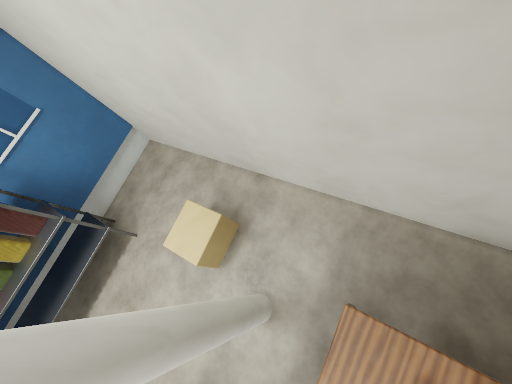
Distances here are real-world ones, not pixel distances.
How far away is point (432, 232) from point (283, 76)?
1895 millimetres

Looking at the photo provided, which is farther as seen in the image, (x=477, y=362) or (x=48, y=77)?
(x=48, y=77)

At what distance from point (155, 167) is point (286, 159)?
2.357m

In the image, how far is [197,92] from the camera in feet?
5.230

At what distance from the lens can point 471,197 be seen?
1.327 meters

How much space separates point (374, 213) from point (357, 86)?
61.33 inches

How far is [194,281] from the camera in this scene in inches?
100.96

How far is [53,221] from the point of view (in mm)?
2267

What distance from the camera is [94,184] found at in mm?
3170

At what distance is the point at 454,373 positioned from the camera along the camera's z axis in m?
1.082

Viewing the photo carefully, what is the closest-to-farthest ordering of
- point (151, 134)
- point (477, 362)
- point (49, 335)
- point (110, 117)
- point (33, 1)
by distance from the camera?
point (49, 335), point (33, 1), point (477, 362), point (110, 117), point (151, 134)

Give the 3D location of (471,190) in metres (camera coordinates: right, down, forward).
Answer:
(1.226, -0.009, 1.266)

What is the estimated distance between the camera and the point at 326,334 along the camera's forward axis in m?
1.954

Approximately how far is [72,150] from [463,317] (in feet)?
14.229

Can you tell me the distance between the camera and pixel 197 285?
2.534 metres

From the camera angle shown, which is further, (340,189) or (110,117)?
(110,117)

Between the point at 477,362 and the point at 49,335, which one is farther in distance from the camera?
the point at 477,362

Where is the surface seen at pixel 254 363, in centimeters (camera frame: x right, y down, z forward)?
(-1.4, 159.1, 206.5)

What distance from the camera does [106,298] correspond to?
2.908 meters

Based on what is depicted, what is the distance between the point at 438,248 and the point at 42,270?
4.624 meters

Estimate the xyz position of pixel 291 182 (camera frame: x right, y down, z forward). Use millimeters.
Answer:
(409, -109, 2564)

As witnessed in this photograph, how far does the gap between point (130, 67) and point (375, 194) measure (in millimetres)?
2190

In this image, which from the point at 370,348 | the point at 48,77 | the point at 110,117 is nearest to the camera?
the point at 370,348
